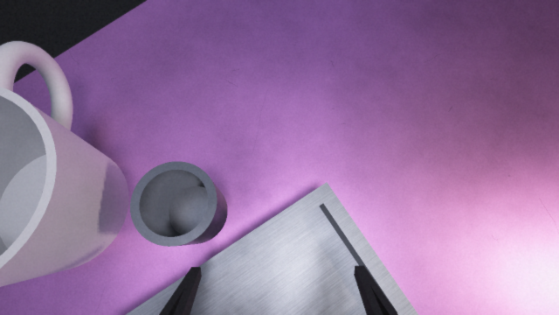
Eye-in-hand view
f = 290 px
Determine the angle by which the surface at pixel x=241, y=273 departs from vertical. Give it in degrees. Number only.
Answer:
90
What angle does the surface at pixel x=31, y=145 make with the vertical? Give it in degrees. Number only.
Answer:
3
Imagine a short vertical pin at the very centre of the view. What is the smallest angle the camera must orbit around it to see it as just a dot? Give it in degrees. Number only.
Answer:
16
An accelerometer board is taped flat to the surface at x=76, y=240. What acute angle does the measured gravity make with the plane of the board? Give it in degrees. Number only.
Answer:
3
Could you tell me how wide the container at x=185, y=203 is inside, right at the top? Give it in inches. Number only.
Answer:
1.2
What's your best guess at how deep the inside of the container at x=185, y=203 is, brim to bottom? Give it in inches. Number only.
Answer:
1.7
